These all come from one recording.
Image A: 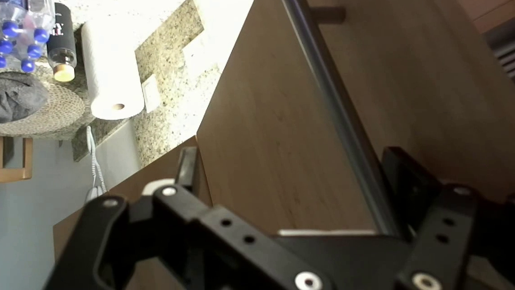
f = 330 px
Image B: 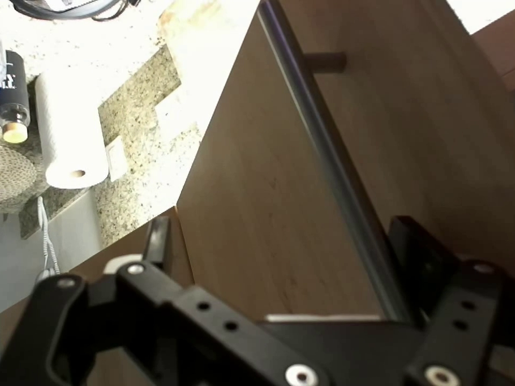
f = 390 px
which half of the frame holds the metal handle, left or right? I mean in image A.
right
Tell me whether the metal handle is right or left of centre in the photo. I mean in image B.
right
